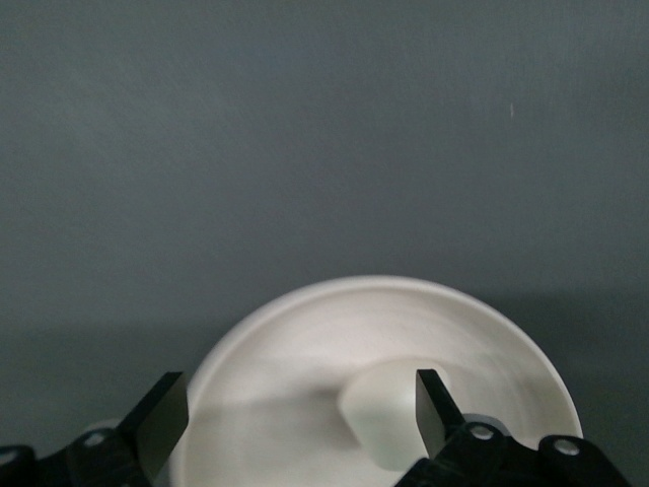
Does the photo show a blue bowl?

no

